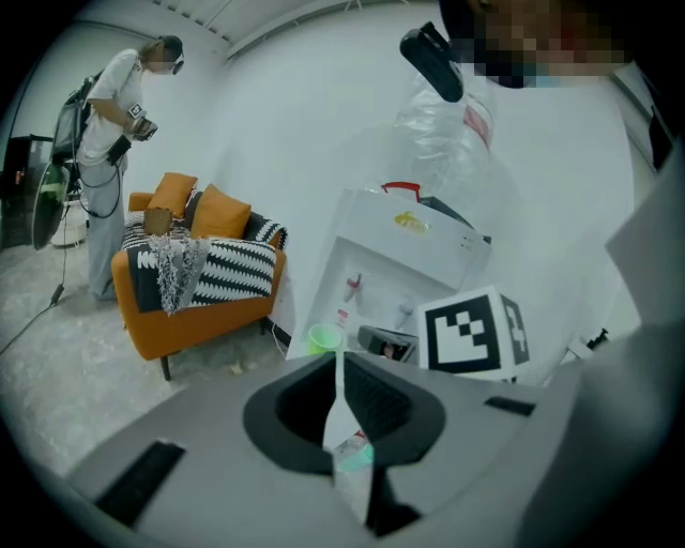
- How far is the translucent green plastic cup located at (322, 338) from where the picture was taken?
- Roughly 370 mm.
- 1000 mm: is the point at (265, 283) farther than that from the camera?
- No
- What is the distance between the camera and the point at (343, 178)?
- Close to 627 mm.
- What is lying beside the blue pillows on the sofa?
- The pillows on the sofa are orange, not blue, and a black-and-white patterned blanket lies by them.
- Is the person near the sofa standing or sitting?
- Standing up
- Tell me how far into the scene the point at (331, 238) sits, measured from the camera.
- 318 mm, roughly.
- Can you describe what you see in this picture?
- Your gripper is holding a thin pale item near a green cup and a cube with a black-and-white marker, while an orange sofa and a person wearing a cap are in the background of a white-walled room.
